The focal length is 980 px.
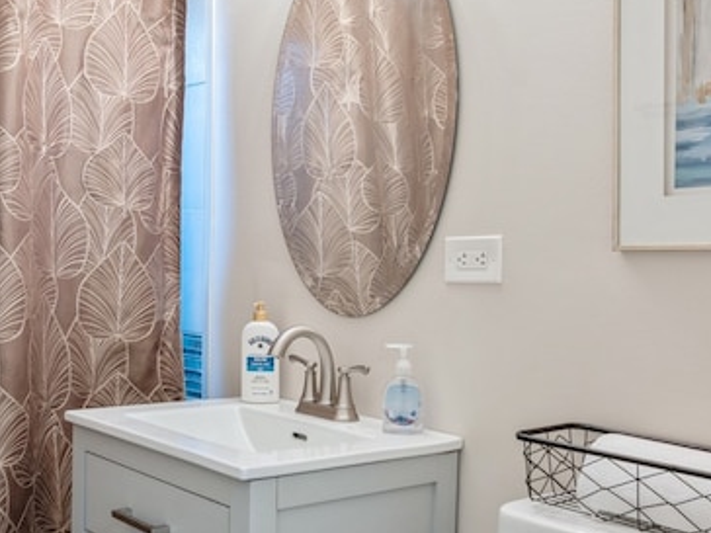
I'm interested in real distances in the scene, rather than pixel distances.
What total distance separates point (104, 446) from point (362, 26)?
95cm

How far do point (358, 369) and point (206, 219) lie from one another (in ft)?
2.18

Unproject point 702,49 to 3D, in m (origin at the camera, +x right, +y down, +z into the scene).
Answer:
(0.48, -0.30, 1.41)

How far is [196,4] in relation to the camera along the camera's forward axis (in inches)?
93.0

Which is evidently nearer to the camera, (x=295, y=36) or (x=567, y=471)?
(x=567, y=471)

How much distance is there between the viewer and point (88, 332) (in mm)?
2140

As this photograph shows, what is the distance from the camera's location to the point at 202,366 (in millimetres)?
2357

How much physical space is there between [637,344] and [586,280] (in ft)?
0.42

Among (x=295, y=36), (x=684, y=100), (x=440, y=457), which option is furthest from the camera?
(x=295, y=36)

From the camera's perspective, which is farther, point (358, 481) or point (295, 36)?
point (295, 36)

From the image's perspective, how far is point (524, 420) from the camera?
1.64m

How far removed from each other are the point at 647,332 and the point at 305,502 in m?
0.57

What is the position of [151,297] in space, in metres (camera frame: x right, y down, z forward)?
(-0.47, 0.07, 2.23)

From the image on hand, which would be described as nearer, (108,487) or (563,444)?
(563,444)

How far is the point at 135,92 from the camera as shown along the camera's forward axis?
2185 mm

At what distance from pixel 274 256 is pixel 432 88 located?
58 cm

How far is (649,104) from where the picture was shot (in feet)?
4.78

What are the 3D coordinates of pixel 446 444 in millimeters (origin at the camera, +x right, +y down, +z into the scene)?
(154, 305, 1709)

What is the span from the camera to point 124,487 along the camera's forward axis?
5.69ft

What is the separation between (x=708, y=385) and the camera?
4.64ft

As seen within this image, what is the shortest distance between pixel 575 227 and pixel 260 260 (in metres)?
0.84

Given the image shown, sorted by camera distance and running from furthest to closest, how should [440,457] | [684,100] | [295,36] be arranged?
1. [295,36]
2. [440,457]
3. [684,100]

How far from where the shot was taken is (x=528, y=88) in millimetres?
1642
